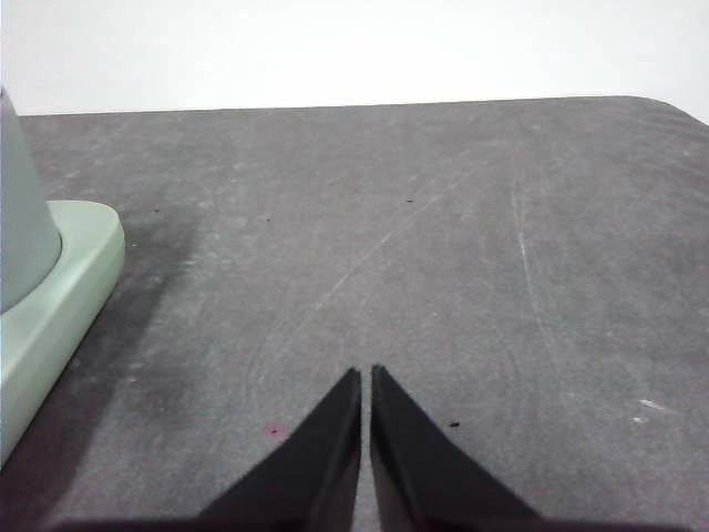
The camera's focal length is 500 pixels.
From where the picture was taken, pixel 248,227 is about 414 millimetres away.
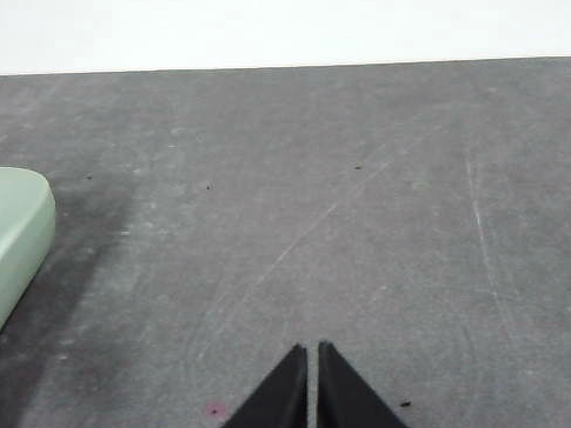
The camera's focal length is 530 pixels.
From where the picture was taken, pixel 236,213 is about 394 millimetres away.
